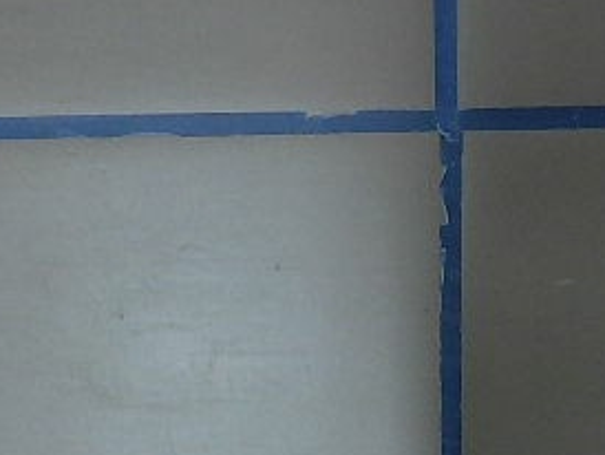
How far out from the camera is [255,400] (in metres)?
0.475

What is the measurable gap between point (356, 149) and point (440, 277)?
68 millimetres

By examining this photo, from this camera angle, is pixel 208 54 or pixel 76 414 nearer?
pixel 208 54

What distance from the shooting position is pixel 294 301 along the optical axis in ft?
1.532

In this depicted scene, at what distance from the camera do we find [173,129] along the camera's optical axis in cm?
45.8

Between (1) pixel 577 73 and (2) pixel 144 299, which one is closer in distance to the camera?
(1) pixel 577 73

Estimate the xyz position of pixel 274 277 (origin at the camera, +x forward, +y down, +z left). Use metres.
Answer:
(0.466, 0.022, 0.012)

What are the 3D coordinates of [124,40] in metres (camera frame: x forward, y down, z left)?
(0.454, -0.079, 0.076)

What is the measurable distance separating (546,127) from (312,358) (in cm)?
14.7

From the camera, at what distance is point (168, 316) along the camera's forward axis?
1.549 ft

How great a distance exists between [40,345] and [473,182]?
0.209 m

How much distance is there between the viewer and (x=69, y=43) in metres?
0.456

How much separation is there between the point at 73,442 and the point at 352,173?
0.593 feet

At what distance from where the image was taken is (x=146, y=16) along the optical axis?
1.483 ft

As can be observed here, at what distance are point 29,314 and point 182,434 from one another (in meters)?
0.088

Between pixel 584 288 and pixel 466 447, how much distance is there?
91 mm

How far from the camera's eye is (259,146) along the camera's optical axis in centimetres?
45.7

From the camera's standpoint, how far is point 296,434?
0.476m

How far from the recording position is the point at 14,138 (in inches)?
18.31

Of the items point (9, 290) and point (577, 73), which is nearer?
point (577, 73)

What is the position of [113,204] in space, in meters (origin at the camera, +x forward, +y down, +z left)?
(0.466, -0.010, 0.083)
